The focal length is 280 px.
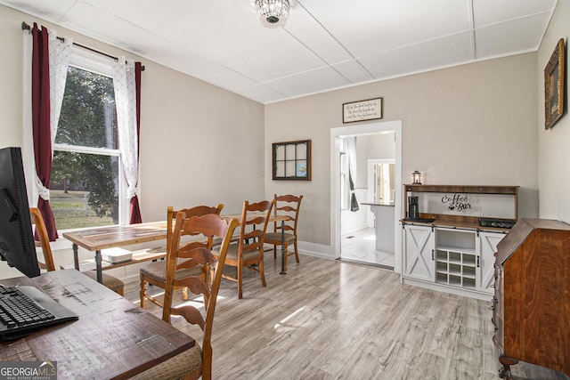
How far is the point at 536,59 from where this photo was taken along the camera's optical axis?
314cm

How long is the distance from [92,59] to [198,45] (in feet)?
3.67

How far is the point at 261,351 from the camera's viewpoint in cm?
211

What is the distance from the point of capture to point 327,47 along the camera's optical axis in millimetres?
3217

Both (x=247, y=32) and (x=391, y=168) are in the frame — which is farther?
(x=391, y=168)

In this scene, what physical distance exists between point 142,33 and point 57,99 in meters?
1.05

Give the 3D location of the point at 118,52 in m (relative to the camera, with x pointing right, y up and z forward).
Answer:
(-1.91, 1.59, 3.24)

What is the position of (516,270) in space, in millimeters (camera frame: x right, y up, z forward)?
(1473, -511, 1799)

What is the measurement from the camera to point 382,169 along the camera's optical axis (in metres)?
7.89

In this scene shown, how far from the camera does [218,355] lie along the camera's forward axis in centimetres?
205

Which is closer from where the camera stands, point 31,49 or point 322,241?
point 31,49

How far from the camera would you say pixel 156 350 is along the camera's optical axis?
0.82m

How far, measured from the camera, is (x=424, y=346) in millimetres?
2178

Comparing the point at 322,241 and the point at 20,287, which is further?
the point at 322,241

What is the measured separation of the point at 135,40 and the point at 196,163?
1656mm

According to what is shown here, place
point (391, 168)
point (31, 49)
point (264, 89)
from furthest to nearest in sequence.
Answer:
point (391, 168) > point (264, 89) > point (31, 49)

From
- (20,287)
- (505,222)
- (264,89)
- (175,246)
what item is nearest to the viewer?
(20,287)

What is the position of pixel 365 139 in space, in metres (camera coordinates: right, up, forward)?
(2.29, 1.44, 8.00)

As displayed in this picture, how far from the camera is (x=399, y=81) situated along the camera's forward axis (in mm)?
3984

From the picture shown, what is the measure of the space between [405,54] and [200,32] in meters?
2.35

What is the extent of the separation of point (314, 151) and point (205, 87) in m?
2.01

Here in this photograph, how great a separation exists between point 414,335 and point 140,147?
348cm

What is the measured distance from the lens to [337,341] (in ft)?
7.38
